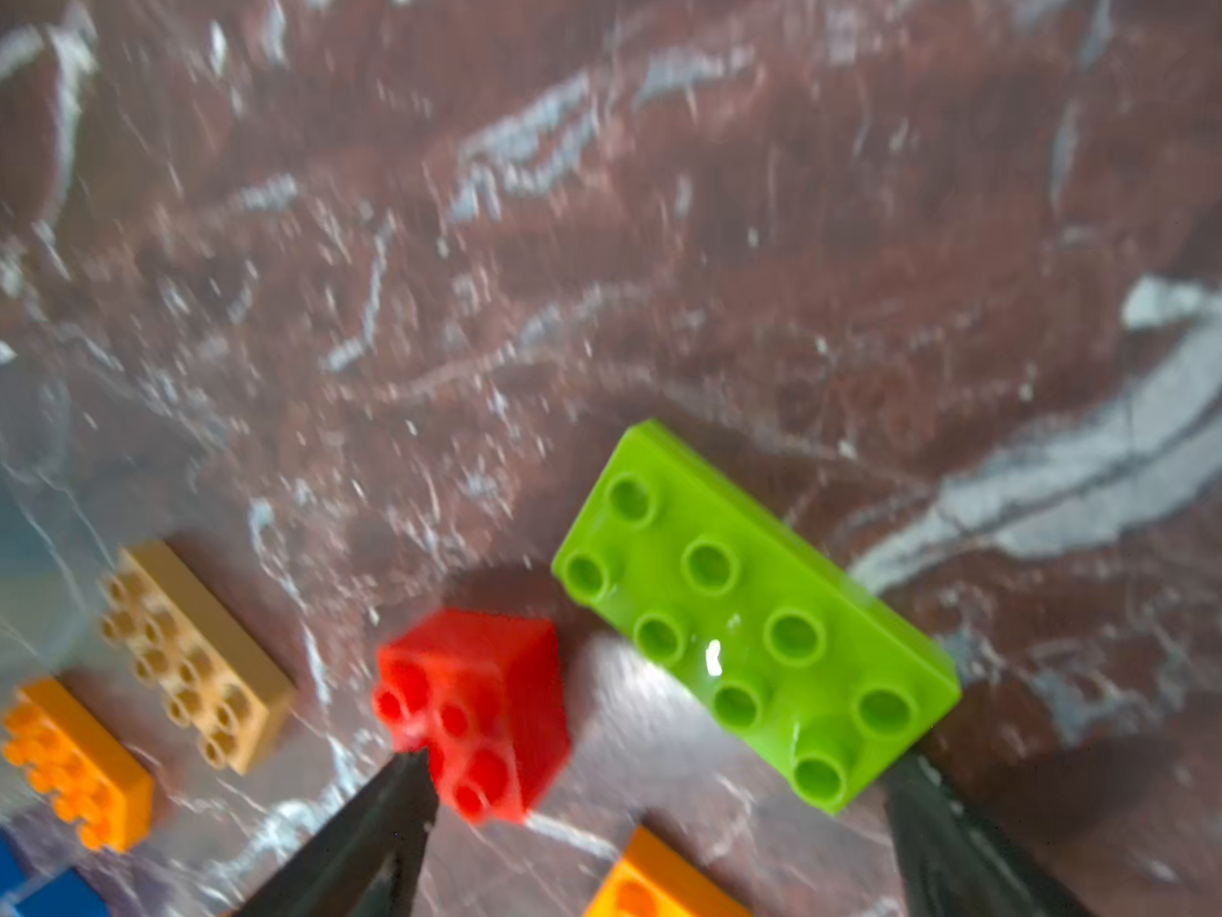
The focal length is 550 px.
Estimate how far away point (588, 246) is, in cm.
9.9
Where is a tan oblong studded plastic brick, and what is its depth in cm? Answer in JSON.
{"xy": [192, 648], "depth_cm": 15.7}
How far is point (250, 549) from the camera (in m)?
0.153
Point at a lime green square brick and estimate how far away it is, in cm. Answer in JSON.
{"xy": [808, 668], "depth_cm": 8.7}
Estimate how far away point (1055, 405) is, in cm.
7.8
